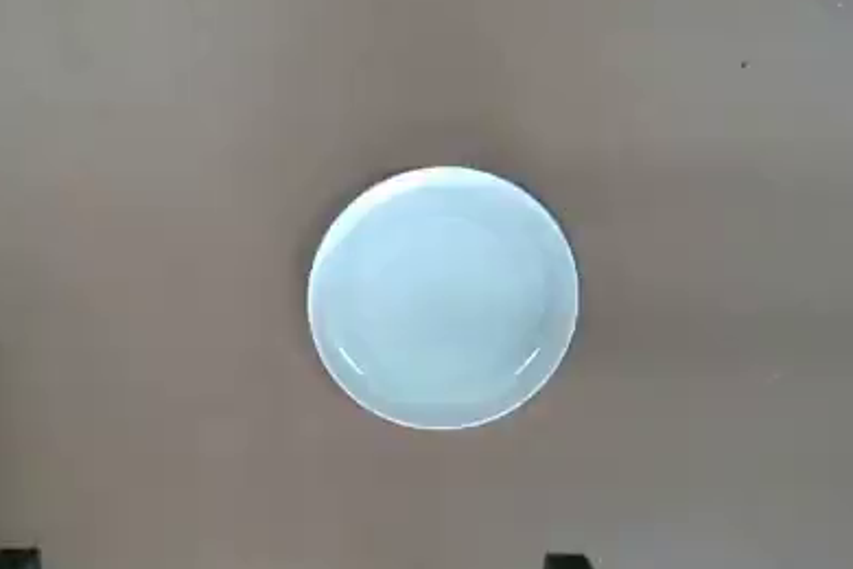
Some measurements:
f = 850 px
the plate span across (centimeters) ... 18.7
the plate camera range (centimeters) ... 59.6
